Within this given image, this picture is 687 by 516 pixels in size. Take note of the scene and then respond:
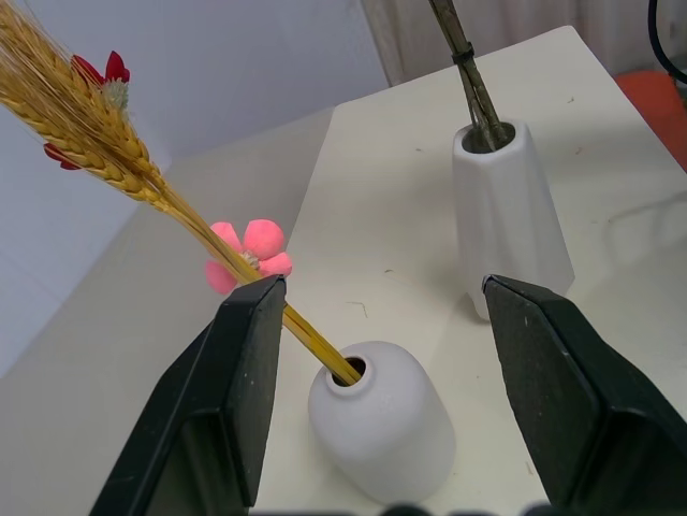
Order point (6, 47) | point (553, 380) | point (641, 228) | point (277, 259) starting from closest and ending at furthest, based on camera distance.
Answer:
point (553, 380), point (6, 47), point (277, 259), point (641, 228)

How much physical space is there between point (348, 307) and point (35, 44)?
1.018 feet

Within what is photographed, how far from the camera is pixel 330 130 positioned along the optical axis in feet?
2.423

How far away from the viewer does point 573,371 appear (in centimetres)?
6.5

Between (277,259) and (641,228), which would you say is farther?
(641,228)

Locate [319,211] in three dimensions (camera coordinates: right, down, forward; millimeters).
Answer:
(-34, -66, 560)

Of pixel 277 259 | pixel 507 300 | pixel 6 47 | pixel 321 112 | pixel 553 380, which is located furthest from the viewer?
pixel 321 112

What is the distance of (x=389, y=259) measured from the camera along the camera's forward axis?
0.437 meters

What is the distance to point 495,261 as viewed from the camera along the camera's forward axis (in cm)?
28.4

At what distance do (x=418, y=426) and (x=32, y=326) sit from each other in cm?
64.6

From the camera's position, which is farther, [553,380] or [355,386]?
[355,386]

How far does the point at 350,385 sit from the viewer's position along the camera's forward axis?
0.736 ft

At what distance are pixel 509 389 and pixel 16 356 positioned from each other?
28.66 inches

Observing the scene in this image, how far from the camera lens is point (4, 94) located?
155mm

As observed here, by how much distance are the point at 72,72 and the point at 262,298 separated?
0.144 m

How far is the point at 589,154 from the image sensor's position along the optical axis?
16.62 inches

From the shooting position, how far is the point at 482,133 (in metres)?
0.250

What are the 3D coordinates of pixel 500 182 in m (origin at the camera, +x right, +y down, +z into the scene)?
(0.095, -0.048, 0.255)

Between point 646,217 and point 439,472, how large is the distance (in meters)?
0.264

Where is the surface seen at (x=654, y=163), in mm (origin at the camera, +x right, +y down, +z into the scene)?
(280, -89, 377)

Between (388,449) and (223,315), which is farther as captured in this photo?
(388,449)

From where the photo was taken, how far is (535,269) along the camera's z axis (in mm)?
294
